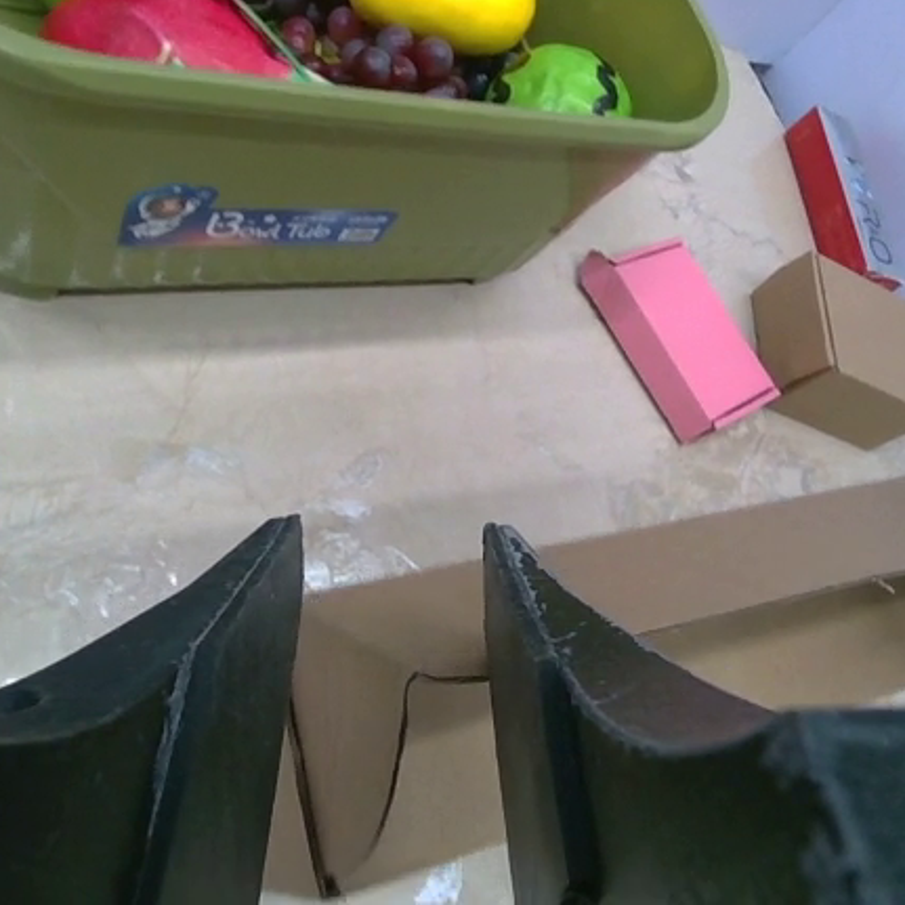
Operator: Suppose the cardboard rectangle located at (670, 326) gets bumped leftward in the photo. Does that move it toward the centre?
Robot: yes
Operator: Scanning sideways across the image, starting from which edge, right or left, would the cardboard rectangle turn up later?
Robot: left
